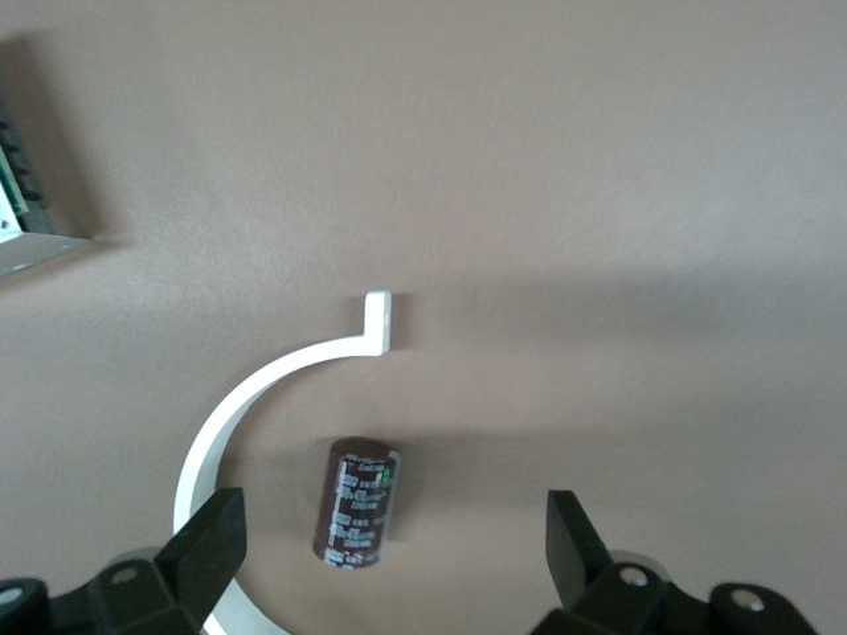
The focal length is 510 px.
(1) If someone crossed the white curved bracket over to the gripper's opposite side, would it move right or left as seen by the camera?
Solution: right
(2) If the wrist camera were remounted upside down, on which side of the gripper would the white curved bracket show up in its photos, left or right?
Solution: right
